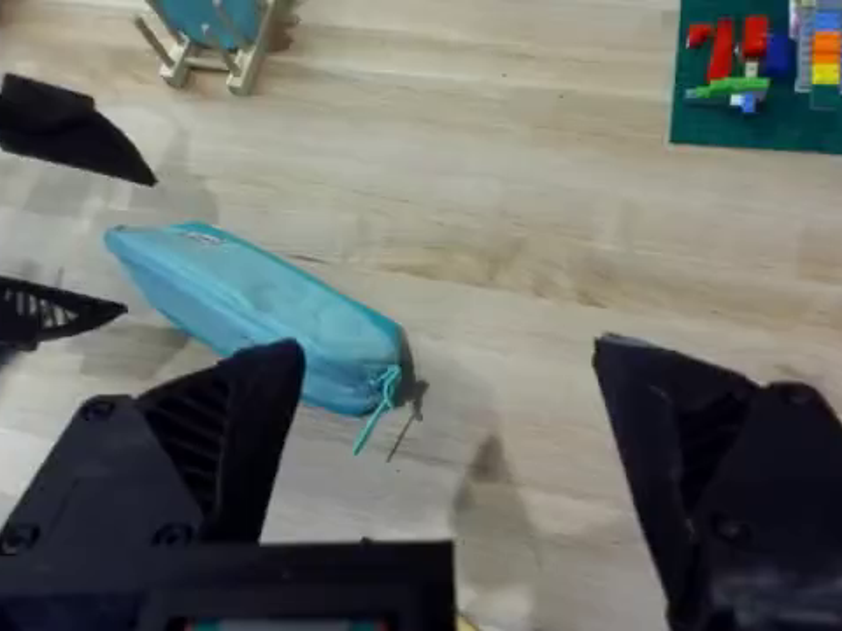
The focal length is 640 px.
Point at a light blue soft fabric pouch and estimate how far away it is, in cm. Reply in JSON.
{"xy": [244, 300], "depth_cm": 41.5}
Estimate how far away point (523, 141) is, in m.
0.521
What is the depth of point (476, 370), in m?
0.465
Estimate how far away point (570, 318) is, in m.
0.467
